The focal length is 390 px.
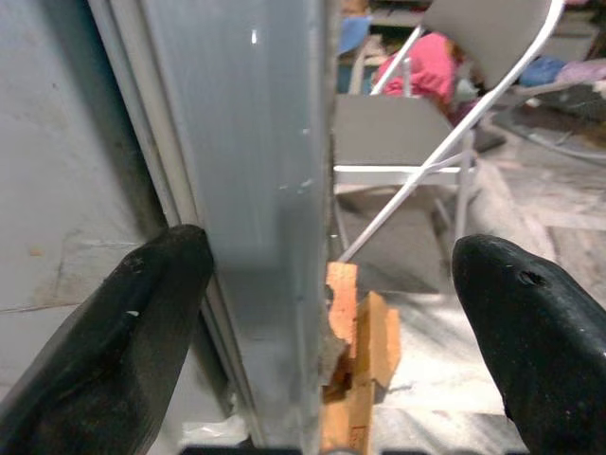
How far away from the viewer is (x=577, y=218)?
1197 mm

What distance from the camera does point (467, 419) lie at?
0.794m

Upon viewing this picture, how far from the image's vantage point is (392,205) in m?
0.819

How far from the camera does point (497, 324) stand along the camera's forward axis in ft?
0.263

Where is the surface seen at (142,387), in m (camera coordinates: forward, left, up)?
(0.066, 0.029, -0.028)

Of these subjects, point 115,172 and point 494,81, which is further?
point 494,81

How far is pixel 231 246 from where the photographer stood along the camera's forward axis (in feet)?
0.324

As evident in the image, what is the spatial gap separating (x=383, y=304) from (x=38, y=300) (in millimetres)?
870

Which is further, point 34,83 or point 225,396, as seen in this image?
point 225,396

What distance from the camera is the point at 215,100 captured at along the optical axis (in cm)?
7.4

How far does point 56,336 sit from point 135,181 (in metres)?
0.041

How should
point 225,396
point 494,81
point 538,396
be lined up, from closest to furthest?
point 538,396, point 225,396, point 494,81

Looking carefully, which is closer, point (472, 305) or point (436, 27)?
point (472, 305)

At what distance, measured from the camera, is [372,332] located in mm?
844

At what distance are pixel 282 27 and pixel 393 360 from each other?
881mm

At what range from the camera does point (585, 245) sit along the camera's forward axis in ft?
3.665

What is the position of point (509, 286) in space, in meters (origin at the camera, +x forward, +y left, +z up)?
(0.076, -0.041, -0.012)

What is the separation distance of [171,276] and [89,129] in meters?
0.035

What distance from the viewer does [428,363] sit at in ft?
2.853

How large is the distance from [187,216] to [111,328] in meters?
0.040

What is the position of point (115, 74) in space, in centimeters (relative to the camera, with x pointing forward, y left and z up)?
(7.3, 3.7, 2.9)

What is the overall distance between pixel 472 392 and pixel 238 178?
913 millimetres

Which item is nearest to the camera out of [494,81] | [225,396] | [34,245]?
[34,245]
